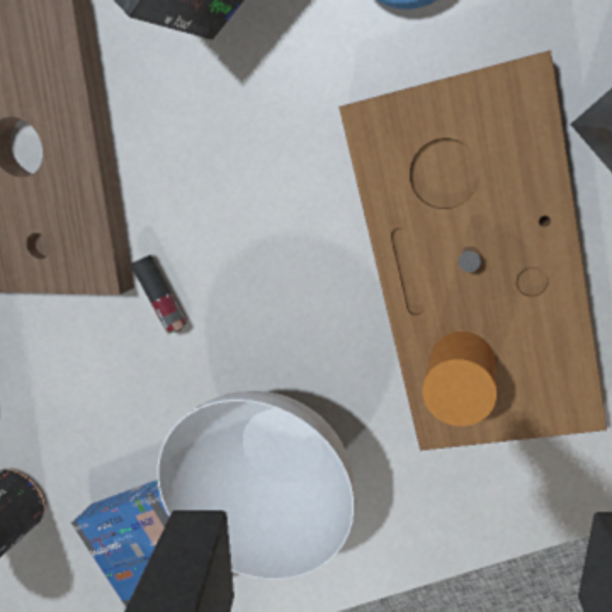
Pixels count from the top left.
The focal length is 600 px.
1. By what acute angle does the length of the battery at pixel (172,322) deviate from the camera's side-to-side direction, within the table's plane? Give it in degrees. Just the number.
64
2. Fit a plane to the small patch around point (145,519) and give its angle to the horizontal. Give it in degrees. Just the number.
0
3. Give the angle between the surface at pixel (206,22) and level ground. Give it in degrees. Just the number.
90
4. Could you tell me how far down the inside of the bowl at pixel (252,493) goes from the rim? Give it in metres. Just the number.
0.05
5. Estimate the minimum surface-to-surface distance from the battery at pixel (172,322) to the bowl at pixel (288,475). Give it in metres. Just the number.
0.05
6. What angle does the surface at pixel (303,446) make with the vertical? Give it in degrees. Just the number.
90
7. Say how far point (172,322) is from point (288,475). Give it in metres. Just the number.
0.13
